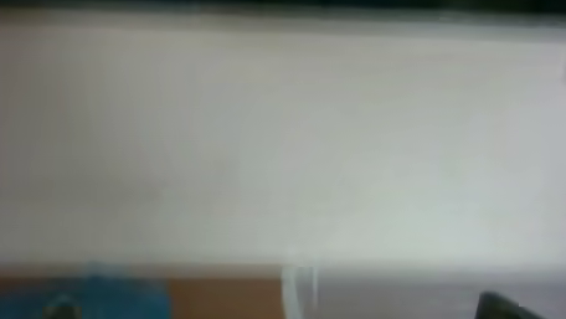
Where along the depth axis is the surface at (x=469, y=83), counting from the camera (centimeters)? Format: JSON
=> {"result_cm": 61.8}
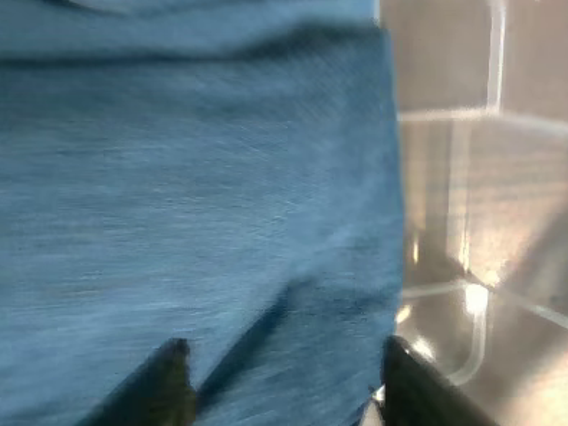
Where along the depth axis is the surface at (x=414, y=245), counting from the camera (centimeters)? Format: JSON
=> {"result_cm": 27.8}
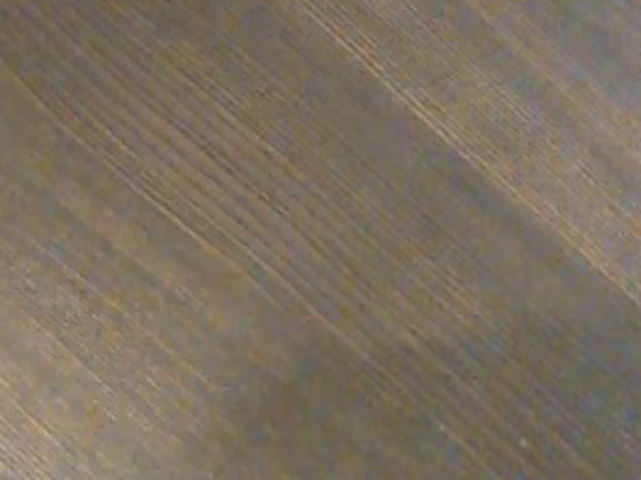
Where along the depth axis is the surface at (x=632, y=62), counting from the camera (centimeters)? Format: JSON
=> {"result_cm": 40.4}
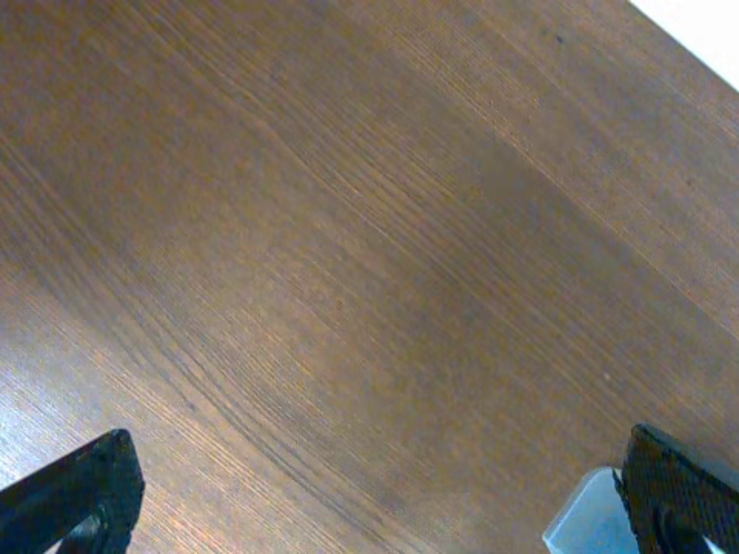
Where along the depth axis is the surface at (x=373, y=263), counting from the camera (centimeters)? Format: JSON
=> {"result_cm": 33.9}
